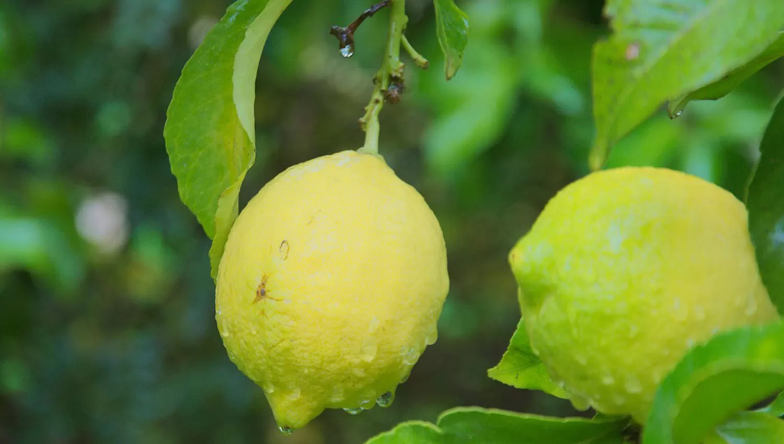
What's the depth to the lemon @ 331,285? I need it in cm. Answer in JSON.
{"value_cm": 33.5}
What distance is the green-tinged lemon @ 634,280 from the camera at? I need it in cm. Answer in JSON.
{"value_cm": 31.2}
Of the green leaf @ 523,366 and the point at 716,347, which sits deeper in the scene? Answer in JSON.
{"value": "green leaf @ 523,366"}
Quick one: depth of the point at 621,229? I need it in cm. Answer in JSON.
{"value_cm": 32.0}
